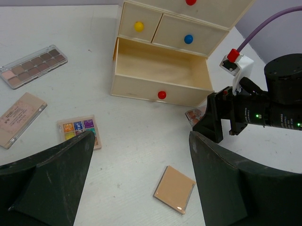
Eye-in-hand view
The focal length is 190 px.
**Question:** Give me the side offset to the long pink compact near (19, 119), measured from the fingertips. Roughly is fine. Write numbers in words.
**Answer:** twenty-three centimetres left

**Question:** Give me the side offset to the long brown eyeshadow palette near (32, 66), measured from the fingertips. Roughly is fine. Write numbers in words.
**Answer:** twenty-four centimetres left

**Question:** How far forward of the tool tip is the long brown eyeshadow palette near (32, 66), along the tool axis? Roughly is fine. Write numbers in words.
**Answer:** twenty-five centimetres

